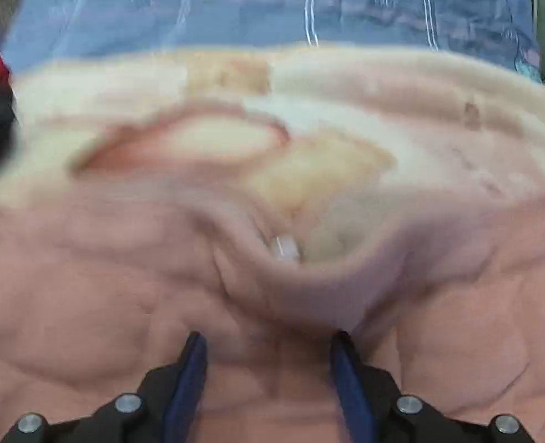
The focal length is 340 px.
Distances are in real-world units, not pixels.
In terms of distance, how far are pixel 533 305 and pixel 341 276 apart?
4.20 inches

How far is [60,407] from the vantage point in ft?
0.31

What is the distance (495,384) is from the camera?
0.10m

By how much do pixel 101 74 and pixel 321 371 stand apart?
55.4 centimetres

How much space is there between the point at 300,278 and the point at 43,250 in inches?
5.00

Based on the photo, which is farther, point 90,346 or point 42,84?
point 42,84

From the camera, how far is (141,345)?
0.11 meters

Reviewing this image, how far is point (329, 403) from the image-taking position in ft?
0.34

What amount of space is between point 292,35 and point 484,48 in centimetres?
49.7

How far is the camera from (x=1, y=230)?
153mm

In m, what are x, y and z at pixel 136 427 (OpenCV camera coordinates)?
(-0.030, 0.045, 0.062)

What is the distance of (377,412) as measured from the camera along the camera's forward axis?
6.9 centimetres

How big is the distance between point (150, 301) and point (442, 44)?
2.814ft

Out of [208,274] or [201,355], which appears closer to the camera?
[201,355]

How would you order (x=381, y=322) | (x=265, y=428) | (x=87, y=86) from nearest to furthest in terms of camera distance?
(x=265, y=428)
(x=381, y=322)
(x=87, y=86)

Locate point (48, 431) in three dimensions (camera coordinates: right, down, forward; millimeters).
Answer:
(-52, 47, 56)

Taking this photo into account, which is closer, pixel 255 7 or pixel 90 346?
pixel 90 346

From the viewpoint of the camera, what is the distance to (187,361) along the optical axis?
0.09 m

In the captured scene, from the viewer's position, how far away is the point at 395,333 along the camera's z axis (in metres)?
0.12

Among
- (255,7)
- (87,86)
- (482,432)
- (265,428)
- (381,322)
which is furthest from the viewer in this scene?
(255,7)

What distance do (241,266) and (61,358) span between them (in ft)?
0.26

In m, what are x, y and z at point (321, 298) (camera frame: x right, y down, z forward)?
(0.016, 0.025, 0.109)

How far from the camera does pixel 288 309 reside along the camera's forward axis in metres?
0.11
